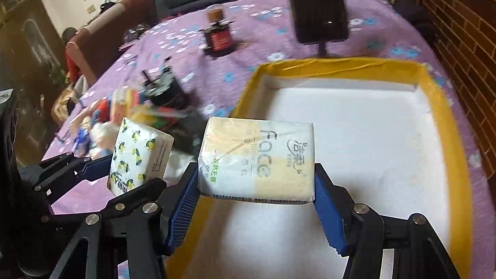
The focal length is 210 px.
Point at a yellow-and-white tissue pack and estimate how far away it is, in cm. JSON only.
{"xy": [252, 161], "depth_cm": 11.2}
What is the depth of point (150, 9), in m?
1.661
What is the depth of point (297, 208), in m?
0.177
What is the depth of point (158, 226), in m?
0.070
